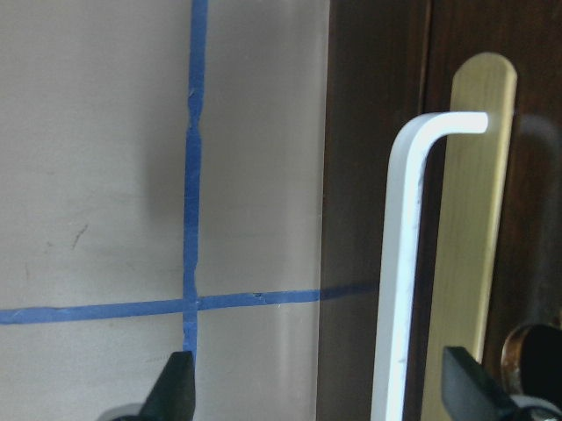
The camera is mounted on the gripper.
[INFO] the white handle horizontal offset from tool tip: 1.3 inches to the right
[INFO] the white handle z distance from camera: 5.5 inches
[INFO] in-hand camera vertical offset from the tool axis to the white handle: 3.3 inches up
